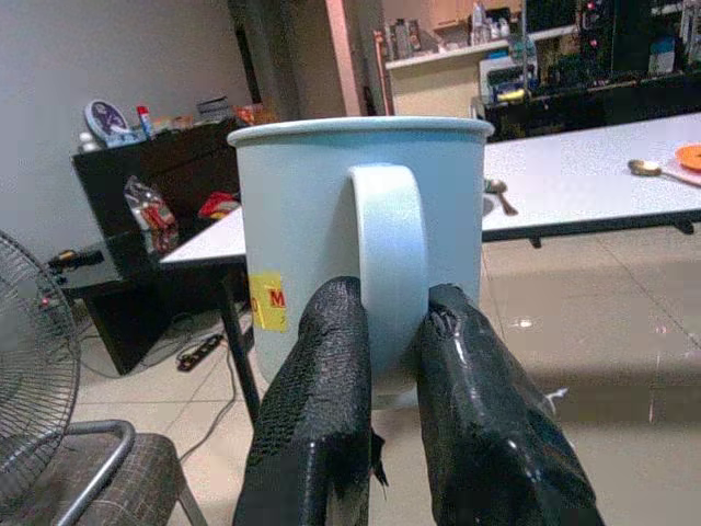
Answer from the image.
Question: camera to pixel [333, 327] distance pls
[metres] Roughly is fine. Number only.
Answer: 0.08

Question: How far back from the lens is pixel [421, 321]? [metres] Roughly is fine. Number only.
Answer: 0.08

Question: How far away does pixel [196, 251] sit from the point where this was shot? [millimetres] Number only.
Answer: 747

